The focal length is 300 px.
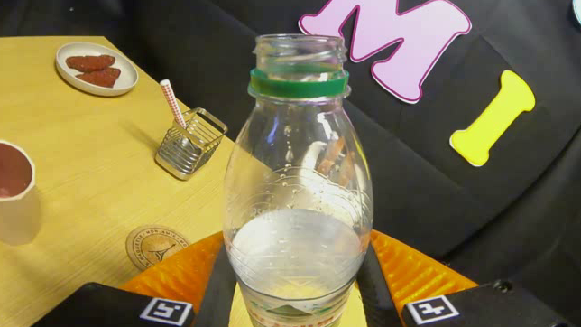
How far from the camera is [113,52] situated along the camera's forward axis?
0.63 m

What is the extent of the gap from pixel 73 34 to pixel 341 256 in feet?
3.63

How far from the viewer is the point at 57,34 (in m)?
0.72

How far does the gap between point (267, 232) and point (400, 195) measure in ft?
2.42

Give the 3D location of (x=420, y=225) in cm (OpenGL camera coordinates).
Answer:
(38.0, -22.5, -80.8)

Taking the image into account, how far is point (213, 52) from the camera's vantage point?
2.200 feet

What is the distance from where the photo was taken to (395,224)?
814mm

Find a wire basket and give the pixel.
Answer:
(190, 143)

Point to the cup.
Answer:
(3, 189)

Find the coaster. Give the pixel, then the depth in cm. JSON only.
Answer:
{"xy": [156, 246], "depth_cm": 36.0}

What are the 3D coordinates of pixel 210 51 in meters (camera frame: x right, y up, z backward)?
(-0.204, 0.313, -0.671)

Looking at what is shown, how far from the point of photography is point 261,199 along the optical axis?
99 millimetres

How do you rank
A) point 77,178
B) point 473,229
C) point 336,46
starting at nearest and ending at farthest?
point 336,46
point 77,178
point 473,229

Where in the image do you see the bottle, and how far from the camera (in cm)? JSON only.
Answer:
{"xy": [298, 195], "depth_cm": 9.6}

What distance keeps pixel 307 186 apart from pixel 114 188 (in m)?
0.41

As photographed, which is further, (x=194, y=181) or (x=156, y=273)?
(x=194, y=181)

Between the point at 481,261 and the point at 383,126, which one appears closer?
the point at 383,126

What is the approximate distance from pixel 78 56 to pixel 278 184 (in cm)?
73.4

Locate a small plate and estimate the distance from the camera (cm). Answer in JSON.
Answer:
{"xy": [96, 69], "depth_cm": 54.7}

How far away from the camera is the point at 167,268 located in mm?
110

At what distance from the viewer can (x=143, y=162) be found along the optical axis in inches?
18.92

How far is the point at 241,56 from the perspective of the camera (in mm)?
663
